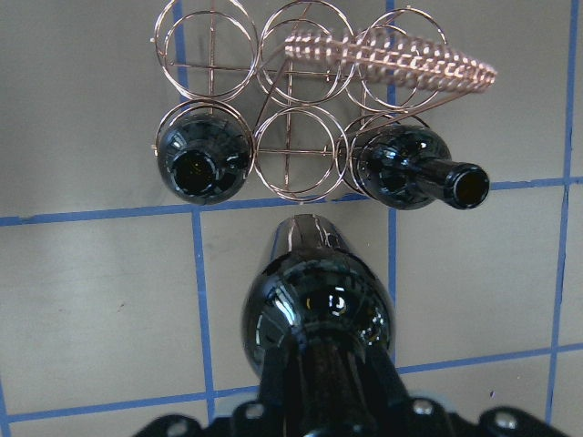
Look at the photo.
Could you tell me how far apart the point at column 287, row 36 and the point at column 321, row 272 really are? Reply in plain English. Straight line: 14.2 inches.
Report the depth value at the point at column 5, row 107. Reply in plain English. Approximately 17.3 inches.
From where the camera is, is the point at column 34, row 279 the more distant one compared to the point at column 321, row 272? Yep
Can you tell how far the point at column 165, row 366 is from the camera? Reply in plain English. Roughly 20.2 inches from the viewpoint.
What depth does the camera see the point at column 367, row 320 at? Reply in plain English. 7.0 inches.
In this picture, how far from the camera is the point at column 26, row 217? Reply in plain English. 18.2 inches, roughly.
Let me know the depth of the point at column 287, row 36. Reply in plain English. That's 18.3 inches.
